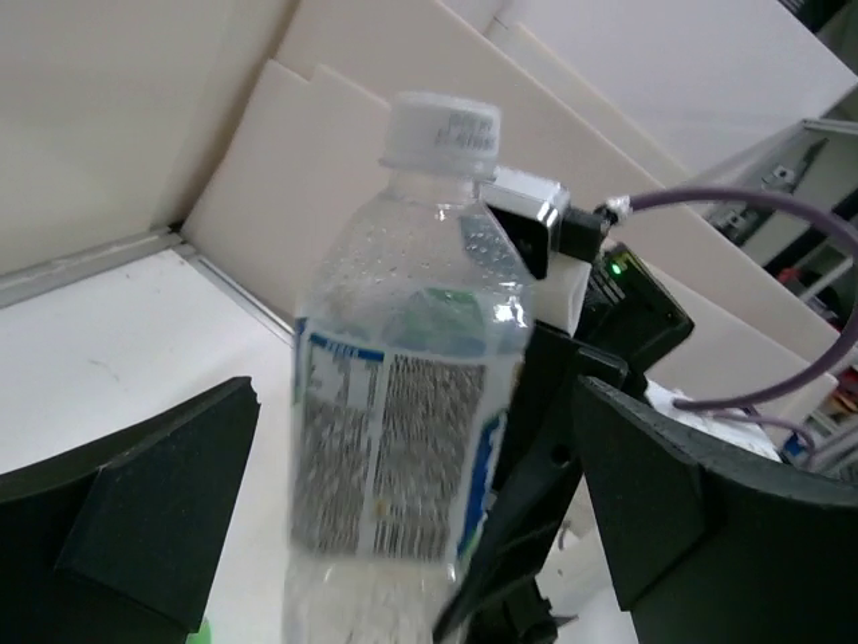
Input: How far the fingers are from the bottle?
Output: ~2.5cm
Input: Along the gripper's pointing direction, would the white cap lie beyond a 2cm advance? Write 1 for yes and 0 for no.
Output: 1
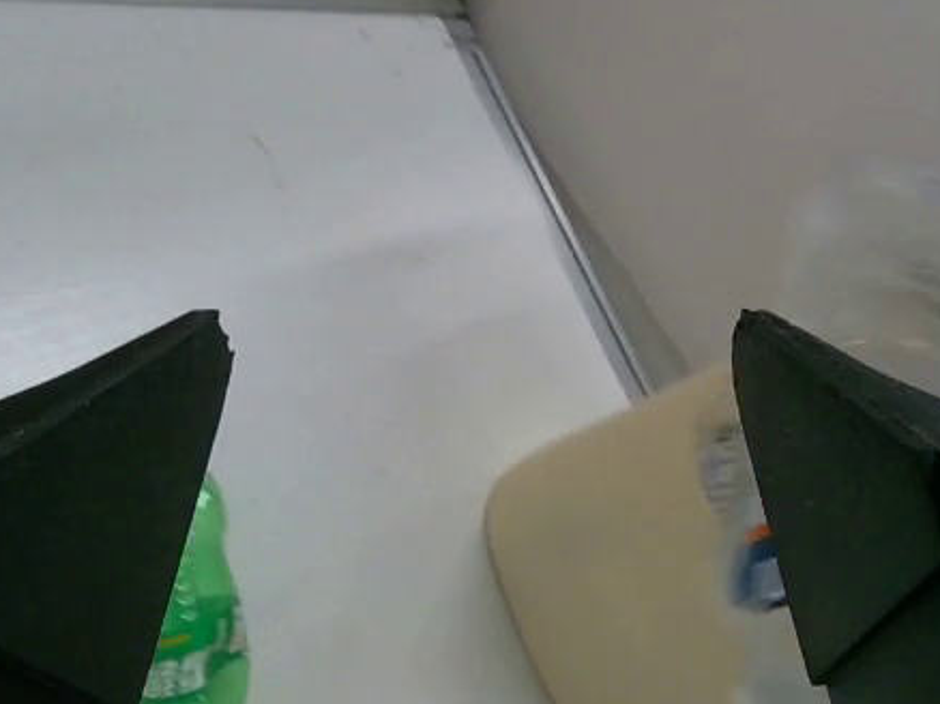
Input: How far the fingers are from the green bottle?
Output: ~32.7cm
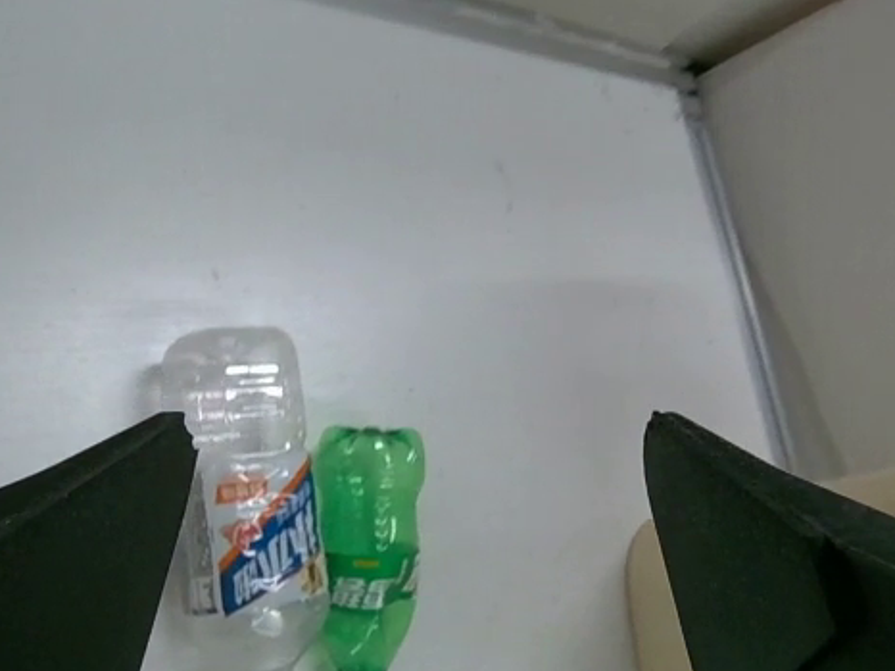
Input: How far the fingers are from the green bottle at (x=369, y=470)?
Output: ~26.8cm
